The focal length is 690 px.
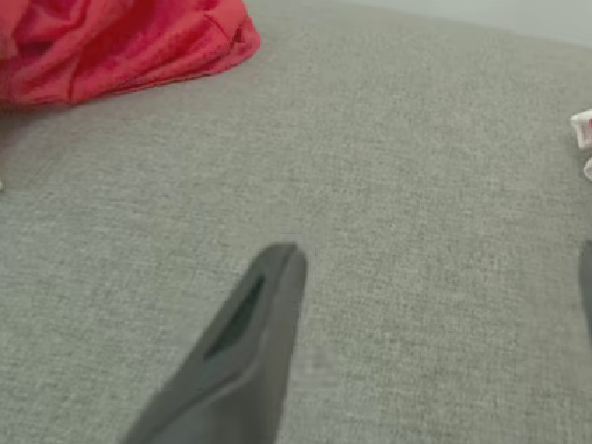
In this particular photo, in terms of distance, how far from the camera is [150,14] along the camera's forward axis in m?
0.303

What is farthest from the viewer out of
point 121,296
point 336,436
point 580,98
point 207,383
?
point 580,98

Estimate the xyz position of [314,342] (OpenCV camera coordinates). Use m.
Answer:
(0.006, 0.033, 0.200)

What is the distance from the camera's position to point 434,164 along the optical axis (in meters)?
0.262

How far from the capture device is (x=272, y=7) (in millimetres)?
386

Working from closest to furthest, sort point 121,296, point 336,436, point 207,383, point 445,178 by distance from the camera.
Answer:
point 207,383
point 336,436
point 121,296
point 445,178

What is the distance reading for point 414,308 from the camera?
0.207m

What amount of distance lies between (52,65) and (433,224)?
14.9cm

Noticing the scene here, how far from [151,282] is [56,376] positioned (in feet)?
0.118

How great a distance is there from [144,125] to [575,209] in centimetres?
16.6

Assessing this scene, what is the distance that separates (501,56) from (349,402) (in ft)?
0.759

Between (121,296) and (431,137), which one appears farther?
(431,137)

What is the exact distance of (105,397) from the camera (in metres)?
0.191

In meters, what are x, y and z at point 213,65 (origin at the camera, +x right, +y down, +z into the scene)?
(-0.035, -0.069, 0.310)

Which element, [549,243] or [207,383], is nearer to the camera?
[207,383]

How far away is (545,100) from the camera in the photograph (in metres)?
0.308

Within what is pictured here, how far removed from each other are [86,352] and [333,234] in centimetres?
7.9

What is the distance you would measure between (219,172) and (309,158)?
1.32 inches

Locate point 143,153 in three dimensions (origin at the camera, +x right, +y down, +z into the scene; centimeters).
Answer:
(-5.4, -2.5, 26.4)

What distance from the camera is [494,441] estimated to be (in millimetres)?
176

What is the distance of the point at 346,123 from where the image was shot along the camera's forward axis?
0.282 m

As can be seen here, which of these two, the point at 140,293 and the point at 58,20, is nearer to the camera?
the point at 140,293

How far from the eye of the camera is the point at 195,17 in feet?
0.976
